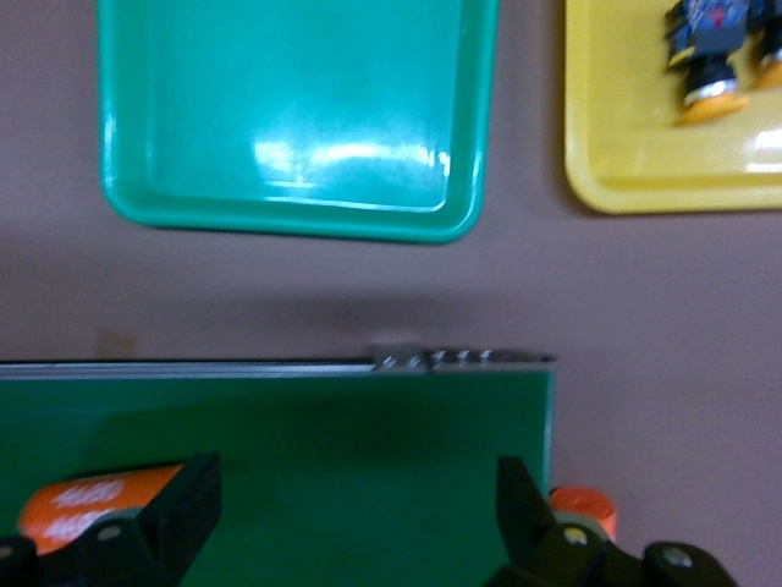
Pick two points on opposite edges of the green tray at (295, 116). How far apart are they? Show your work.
Real size: about 25.2 cm
Opposite edges: (100, 121), (488, 121)
Size in pixels = 488 - 100 = 388 px
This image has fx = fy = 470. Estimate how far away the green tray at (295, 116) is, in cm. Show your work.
Depth = focal length * real size / size in pixels = 470 * 25.2 / 388 = 30.5 cm
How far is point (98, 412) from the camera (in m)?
0.281
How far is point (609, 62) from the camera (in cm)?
32.8
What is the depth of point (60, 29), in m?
0.317
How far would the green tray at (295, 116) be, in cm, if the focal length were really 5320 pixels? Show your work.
Depth = focal length * real size / size in pixels = 5320 * 25.2 / 388 = 345.5 cm
